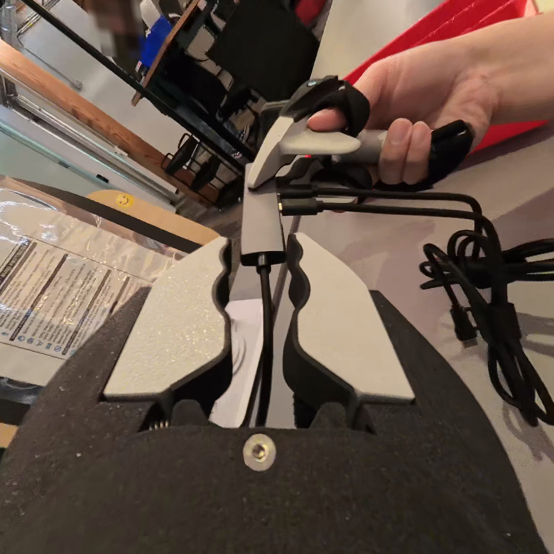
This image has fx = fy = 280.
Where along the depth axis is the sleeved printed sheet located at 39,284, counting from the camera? 34cm
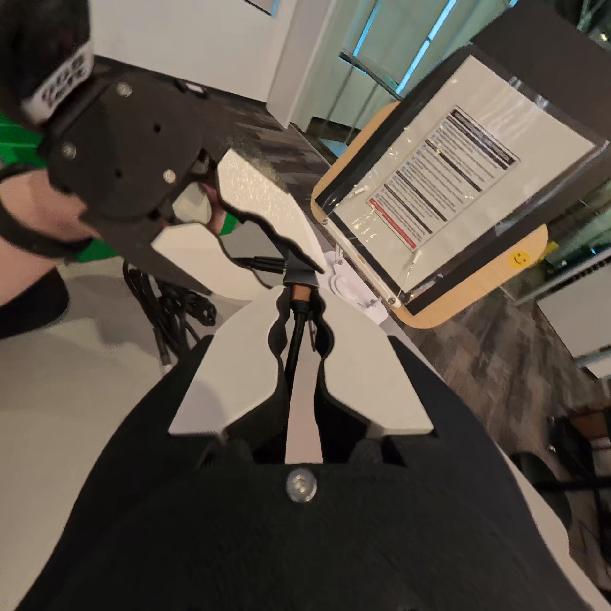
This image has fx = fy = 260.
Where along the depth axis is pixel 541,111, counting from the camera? 34cm
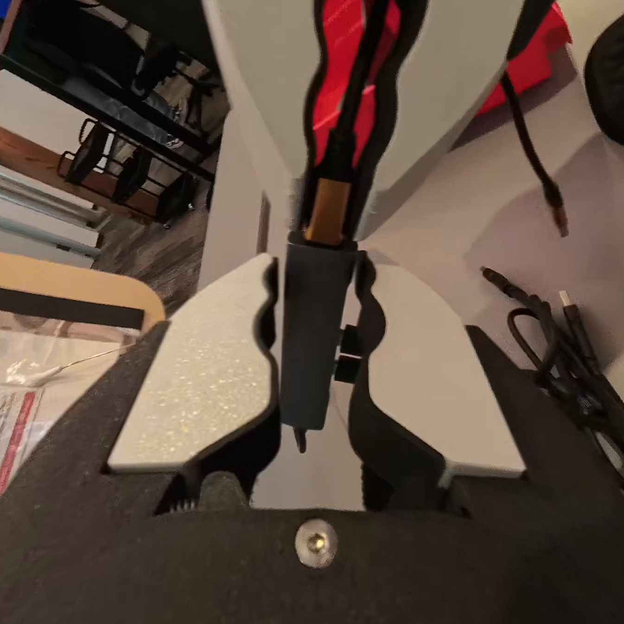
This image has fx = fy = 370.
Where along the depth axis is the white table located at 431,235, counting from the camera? 35cm
